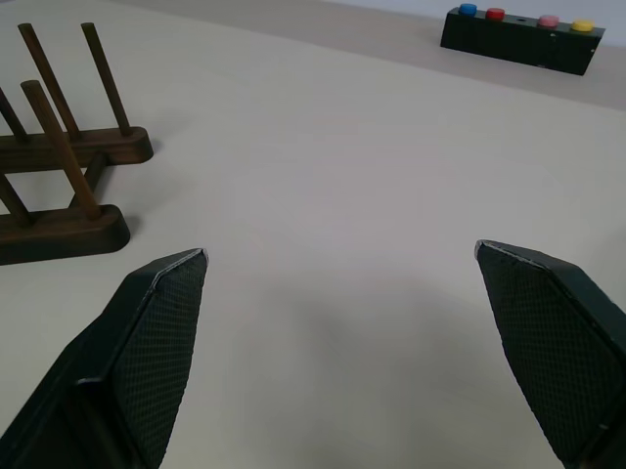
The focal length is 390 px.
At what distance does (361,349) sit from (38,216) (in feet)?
0.65

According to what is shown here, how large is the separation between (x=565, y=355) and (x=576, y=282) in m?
0.01

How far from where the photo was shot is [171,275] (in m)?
0.08

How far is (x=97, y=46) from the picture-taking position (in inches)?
9.73

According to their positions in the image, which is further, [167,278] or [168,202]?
[168,202]

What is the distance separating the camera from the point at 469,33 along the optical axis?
493 mm

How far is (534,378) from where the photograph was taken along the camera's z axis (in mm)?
77

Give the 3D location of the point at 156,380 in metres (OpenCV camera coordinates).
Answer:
(-0.027, 0.027, 0.070)

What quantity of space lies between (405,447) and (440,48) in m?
0.52

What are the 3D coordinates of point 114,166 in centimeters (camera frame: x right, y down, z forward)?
(-15.1, -5.3, 30.0)

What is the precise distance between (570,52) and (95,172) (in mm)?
519

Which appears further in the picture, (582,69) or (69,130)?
(582,69)

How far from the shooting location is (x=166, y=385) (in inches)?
2.92

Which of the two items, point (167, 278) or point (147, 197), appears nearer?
point (167, 278)

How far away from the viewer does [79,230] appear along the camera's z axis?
21.7 cm

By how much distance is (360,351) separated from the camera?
16.6 cm

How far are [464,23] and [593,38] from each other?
14.4 cm

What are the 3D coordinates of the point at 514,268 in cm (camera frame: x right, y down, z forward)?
(4.5, 0.8, 8.4)

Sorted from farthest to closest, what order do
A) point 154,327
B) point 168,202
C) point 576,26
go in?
point 576,26 → point 168,202 → point 154,327

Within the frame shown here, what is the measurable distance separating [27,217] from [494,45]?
20.91 inches

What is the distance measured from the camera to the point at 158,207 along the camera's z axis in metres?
0.26

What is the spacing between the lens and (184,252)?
9.7cm

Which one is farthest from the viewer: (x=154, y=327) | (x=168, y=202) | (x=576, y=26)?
(x=576, y=26)
